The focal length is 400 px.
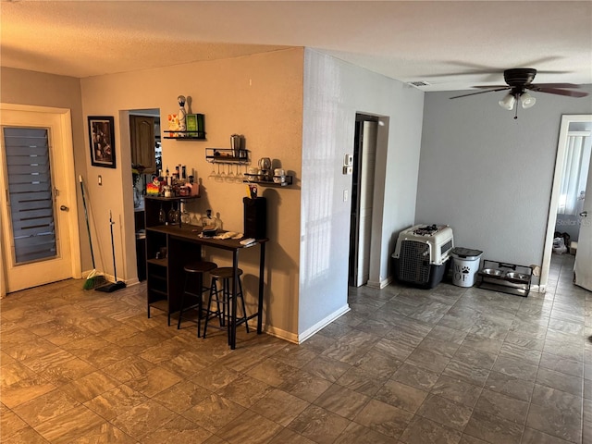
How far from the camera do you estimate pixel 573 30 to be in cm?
242

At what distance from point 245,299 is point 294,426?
1467mm

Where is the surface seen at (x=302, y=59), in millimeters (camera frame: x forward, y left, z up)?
(3084, -46, 1246)

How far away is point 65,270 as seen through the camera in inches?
196

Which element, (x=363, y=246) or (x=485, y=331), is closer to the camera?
(x=485, y=331)

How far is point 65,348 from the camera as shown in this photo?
11.0 feet

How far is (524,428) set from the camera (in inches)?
97.9

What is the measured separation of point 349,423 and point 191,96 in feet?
10.0

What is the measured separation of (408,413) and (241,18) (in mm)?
2667

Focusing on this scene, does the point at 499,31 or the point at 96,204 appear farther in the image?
the point at 96,204

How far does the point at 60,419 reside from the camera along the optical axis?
248 cm

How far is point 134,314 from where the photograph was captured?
4.02 metres

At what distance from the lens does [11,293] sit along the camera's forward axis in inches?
176

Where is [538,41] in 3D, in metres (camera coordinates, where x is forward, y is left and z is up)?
(2.68, -1.62, 1.21)

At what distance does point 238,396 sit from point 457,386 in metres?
1.58

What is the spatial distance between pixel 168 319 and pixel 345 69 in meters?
2.81

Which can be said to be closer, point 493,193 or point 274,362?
point 274,362

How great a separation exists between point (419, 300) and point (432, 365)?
57.2 inches

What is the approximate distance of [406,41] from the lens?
2779mm

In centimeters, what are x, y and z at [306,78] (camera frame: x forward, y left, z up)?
(313, -8, 112)

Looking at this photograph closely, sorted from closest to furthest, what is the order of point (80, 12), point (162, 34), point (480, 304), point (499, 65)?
point (80, 12)
point (162, 34)
point (499, 65)
point (480, 304)

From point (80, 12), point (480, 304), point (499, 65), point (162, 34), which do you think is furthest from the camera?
point (480, 304)

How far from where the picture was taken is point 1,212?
4.32 m
